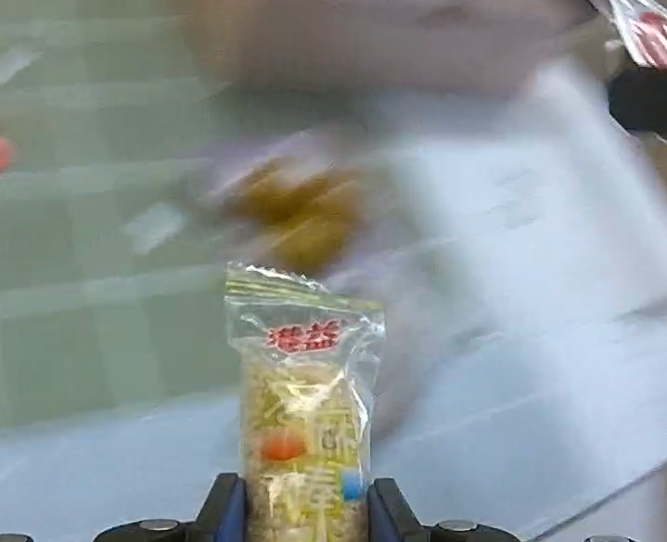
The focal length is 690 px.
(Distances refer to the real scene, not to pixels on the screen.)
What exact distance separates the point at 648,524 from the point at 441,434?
113 millimetres

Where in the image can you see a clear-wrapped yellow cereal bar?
(303, 457)

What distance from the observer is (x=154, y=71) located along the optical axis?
305 mm

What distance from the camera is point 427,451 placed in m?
0.251

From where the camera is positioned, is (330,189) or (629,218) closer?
(330,189)

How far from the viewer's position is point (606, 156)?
0.400 m

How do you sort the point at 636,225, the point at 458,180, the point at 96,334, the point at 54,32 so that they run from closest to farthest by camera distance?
the point at 96,334 < the point at 54,32 < the point at 458,180 < the point at 636,225

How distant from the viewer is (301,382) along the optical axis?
0.149 metres

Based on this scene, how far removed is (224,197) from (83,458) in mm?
122

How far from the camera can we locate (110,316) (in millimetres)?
231

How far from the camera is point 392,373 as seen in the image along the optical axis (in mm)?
264

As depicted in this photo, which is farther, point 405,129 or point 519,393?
point 405,129

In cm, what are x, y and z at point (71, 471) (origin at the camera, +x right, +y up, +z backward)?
(-8.1, -6.1, -19.7)

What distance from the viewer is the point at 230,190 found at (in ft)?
0.923

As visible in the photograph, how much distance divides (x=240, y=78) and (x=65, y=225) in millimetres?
111

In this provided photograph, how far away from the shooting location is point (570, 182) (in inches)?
15.01

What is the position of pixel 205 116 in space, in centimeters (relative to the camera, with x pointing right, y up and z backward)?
(-5.6, 6.9, -30.0)

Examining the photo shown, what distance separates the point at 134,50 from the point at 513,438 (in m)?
0.243
